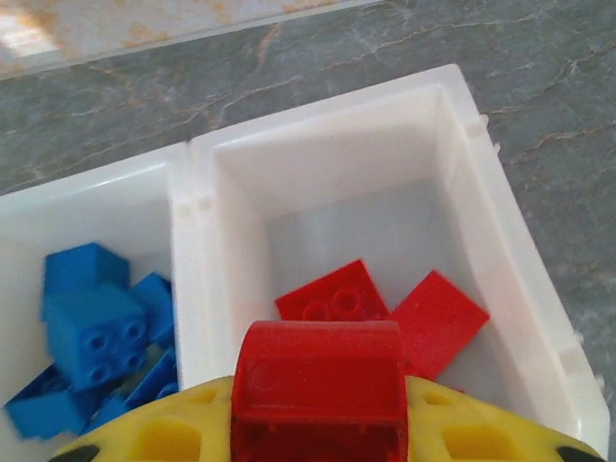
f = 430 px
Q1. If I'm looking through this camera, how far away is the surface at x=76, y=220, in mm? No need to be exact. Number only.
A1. 216

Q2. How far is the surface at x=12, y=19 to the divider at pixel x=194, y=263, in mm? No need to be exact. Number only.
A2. 319

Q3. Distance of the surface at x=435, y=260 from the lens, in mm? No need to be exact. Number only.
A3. 225

